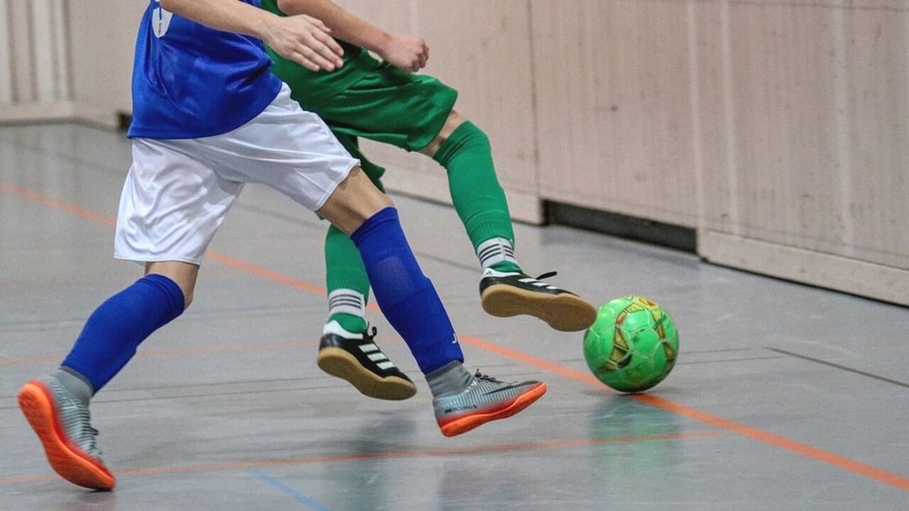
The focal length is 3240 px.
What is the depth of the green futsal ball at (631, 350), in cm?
947.7
